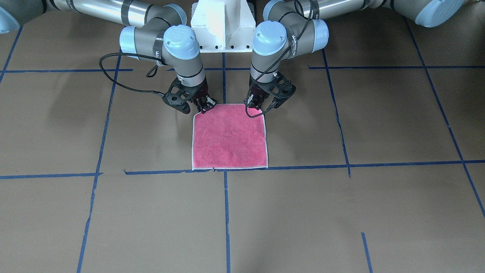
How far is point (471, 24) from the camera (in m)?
1.15
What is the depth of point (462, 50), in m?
1.08
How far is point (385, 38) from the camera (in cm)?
109.0
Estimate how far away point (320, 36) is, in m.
0.64
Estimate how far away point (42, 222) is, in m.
0.75
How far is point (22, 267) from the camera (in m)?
0.70
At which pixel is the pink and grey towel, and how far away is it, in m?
(224, 136), 0.884 m
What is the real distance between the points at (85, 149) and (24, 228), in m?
0.27
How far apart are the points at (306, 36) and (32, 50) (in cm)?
101.5
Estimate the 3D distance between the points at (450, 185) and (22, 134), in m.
1.39
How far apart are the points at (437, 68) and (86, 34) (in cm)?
139.8
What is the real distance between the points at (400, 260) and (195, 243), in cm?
58.5
